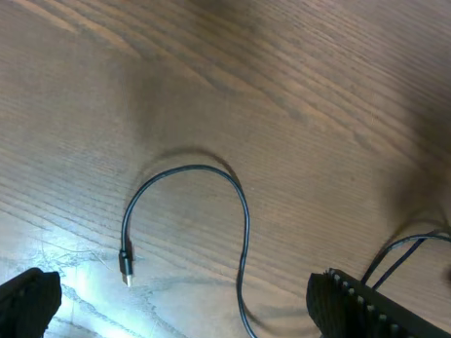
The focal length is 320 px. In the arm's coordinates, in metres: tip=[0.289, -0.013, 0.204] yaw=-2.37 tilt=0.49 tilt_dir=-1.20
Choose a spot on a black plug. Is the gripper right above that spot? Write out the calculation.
Black plug: at (127, 271)
Spot straight below the gripper: (139, 209)
Error right in the picture: about -0.013 m
Error up in the picture: about -0.060 m
Picture right, in the arm's axes = (cos(yaw), sin(yaw)) = (cos(-2.37), sin(-2.37)) = (-0.717, -0.697)
Picture up, in the arm's axes = (-sin(yaw), cos(yaw)) = (0.697, -0.717)
Move = error right * picture right + error up * picture up = -0.013 * (-0.717, -0.697) + (-0.060) * (0.697, -0.717) = (-0.032, 0.052) m
Target = tip + move = (0.289, -0.013) + (-0.032, 0.052) = (0.257, 0.039) m
Length of the move = sqrt((-0.032)^2 + 0.052^2) = 0.061 m
Lined up (within 0.02 m)? 0.061 >= 0.02, so no
